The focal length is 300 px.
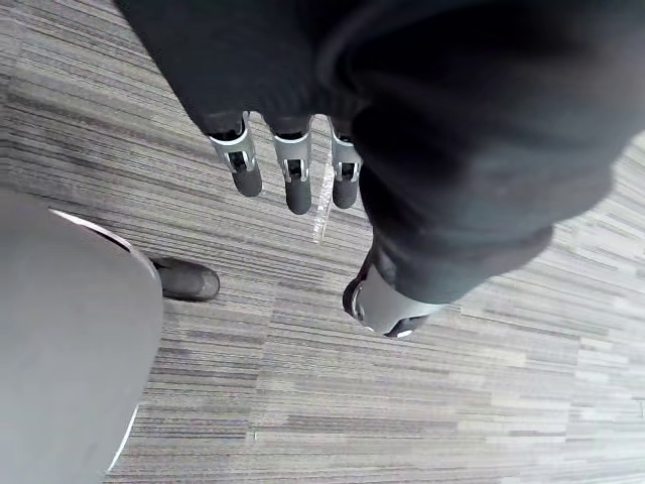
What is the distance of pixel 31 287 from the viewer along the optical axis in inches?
4.50

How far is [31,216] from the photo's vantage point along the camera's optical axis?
12.9 centimetres

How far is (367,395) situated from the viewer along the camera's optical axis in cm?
64.5

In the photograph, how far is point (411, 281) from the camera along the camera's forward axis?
9.7 cm

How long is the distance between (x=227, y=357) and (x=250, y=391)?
7.9 cm

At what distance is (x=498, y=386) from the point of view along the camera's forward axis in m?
0.78

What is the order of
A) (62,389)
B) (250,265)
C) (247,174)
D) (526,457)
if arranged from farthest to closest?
(526,457) > (250,265) > (247,174) > (62,389)

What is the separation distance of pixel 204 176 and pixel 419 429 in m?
0.69

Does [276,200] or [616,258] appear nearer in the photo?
[276,200]

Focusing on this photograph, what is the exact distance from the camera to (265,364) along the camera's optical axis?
56.3 centimetres

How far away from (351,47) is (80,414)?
166mm

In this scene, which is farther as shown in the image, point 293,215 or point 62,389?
point 293,215

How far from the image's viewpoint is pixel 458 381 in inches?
28.95

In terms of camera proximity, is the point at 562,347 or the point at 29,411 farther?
the point at 562,347

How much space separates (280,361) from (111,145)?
0.45m

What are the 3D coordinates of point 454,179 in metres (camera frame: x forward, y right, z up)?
(0.061, 0.025, 0.015)

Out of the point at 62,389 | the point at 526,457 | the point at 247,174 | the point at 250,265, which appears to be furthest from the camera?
the point at 526,457

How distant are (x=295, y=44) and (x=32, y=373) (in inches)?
5.49

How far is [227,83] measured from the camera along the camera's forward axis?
7.9cm

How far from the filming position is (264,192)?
0.54m

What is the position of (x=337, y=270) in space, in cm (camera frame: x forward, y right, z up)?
(60.7, 1.3, -3.1)

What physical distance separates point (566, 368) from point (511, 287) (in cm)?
32.6

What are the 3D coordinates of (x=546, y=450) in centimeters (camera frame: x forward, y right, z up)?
(85.2, 60.4, -54.0)
